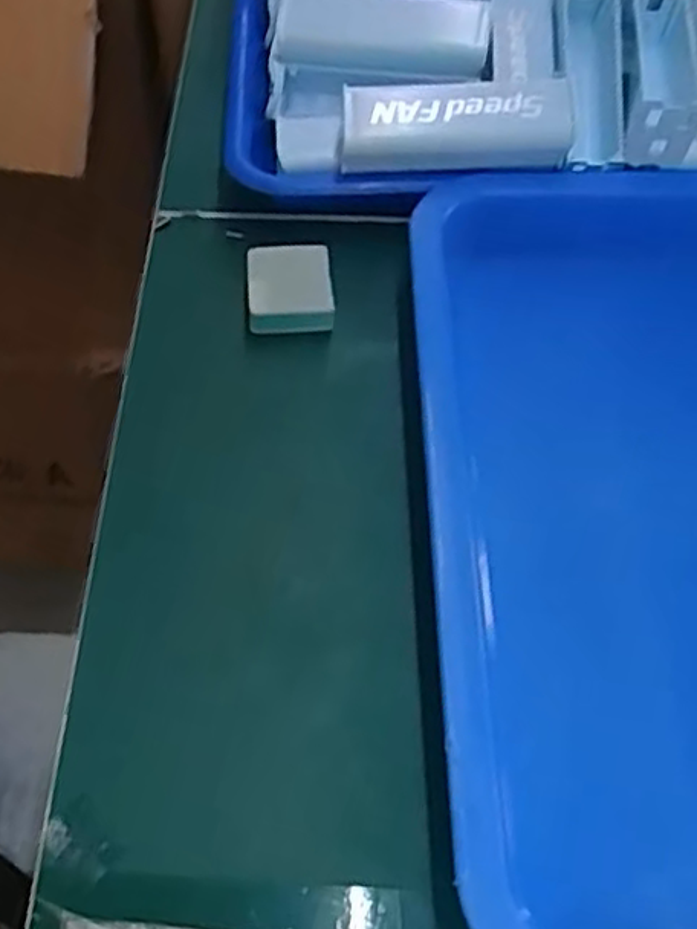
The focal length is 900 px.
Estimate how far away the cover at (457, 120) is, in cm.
40.5
